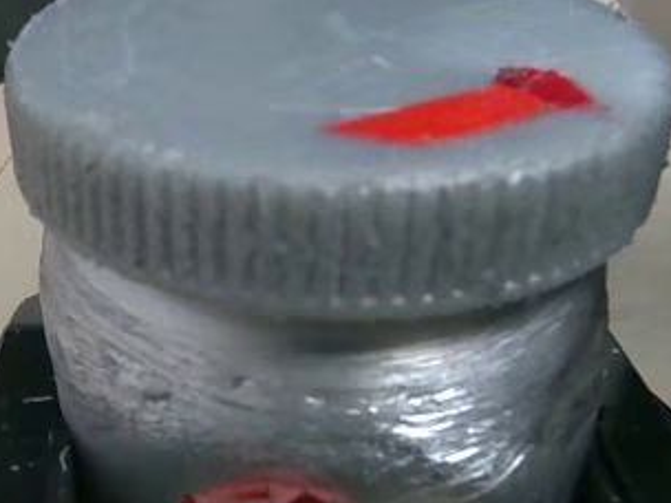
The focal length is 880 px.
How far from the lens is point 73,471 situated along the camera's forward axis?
0.065 metres

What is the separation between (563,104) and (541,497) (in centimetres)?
2.8

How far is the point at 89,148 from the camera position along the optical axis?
0.051 meters

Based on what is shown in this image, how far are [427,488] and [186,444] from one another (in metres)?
0.016

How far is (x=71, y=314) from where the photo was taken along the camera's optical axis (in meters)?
0.058

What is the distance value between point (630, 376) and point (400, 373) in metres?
0.031

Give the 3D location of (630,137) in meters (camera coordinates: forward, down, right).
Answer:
(0.057, -0.007, 0.018)

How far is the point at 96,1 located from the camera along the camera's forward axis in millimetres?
63

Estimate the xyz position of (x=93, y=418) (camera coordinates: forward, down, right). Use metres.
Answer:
(0.061, 0.012, -0.017)

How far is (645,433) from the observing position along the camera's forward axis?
0.071 meters

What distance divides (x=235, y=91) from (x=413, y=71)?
0.012m

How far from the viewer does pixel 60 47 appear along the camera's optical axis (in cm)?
5.8

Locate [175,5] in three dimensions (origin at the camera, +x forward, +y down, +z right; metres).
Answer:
(0.064, -0.018, -0.012)

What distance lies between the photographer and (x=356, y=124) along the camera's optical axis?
0.177ft

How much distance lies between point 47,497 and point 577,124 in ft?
0.142

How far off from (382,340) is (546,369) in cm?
1.2

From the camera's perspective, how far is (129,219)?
0.051 metres

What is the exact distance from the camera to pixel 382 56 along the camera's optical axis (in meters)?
0.061
